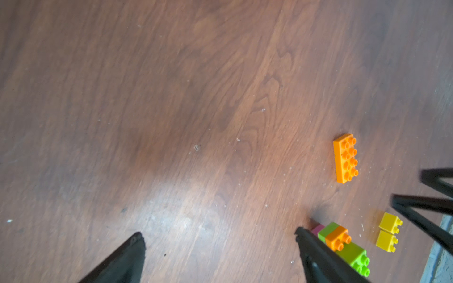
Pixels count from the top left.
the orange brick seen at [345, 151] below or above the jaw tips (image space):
Above.
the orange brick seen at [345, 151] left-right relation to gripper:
Right.
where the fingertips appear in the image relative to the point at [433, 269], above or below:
Above.
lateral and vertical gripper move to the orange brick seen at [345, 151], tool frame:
7.0 inches right / 0.9 inches down.
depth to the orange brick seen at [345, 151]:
9.1 inches.
